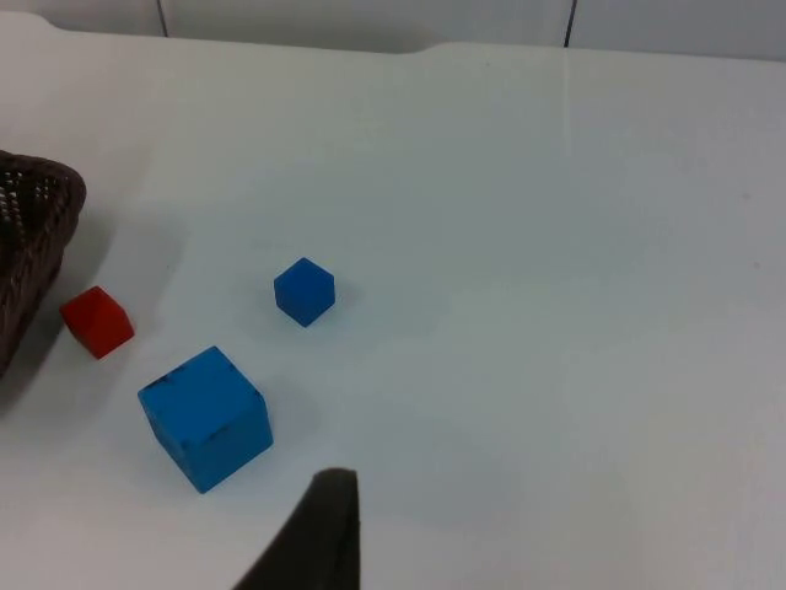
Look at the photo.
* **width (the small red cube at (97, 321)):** 1.3 in.
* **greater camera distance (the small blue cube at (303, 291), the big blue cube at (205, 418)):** The small blue cube.
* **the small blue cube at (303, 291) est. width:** 1.6 in.
